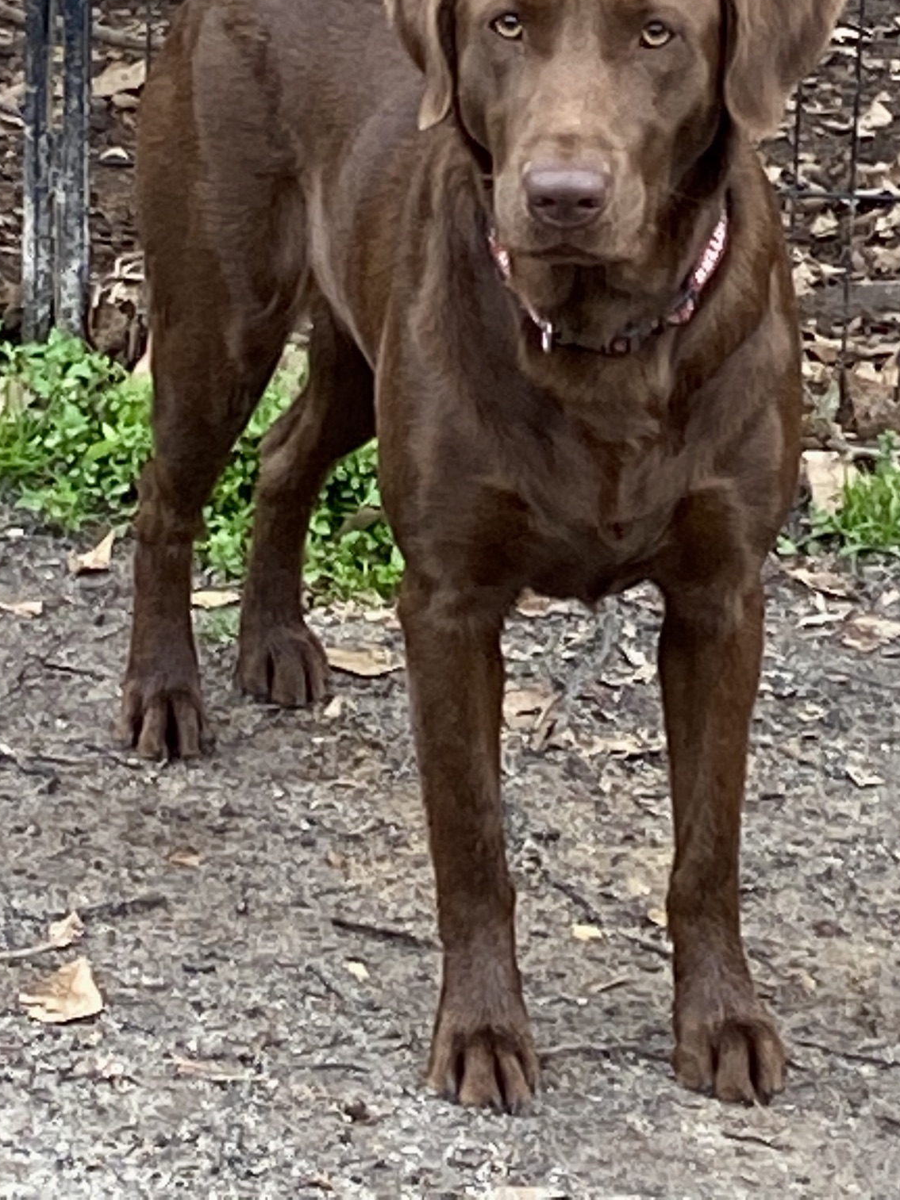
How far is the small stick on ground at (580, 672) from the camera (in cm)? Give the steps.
Endpoints: (619, 604), (533, 752)
Physical size ≈ 32.9 cm
Apparent size = √((619 − 533)² + (752 − 604)²) = 171 px
Focal length ≈ 2670 px
Distance from the camera = focal length × physical size / apparent size = 2670 × 32.9 / 171 = 513.7 cm
